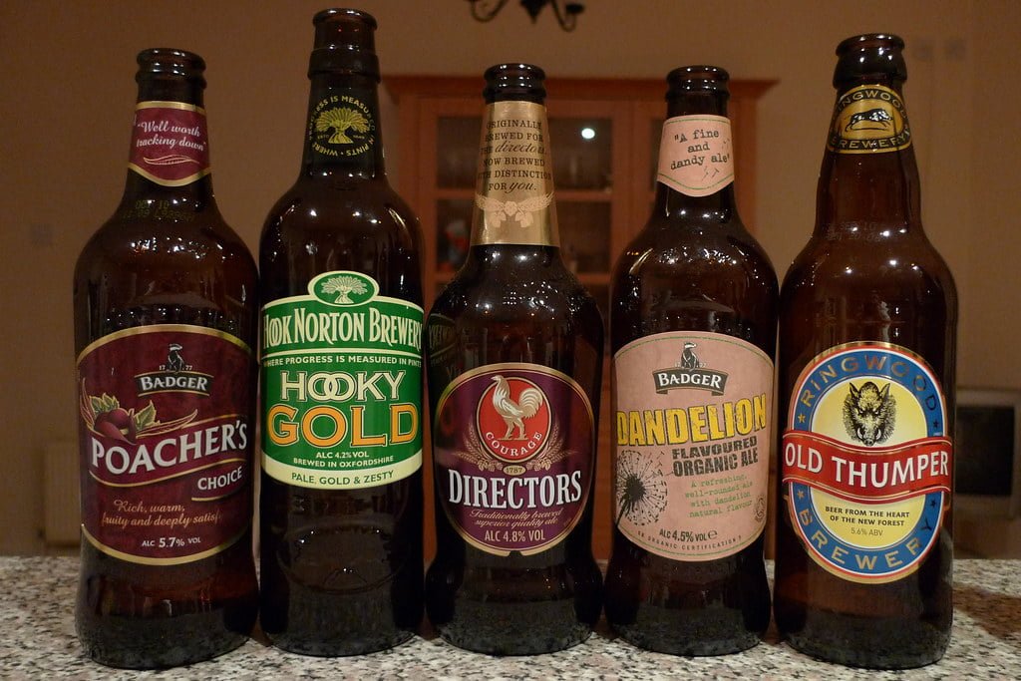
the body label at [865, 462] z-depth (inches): 19.1
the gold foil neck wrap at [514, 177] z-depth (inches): 20.2
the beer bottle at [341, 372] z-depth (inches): 19.4
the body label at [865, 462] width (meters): 0.067
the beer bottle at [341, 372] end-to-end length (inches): 10.1
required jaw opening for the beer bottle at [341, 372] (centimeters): 6.1
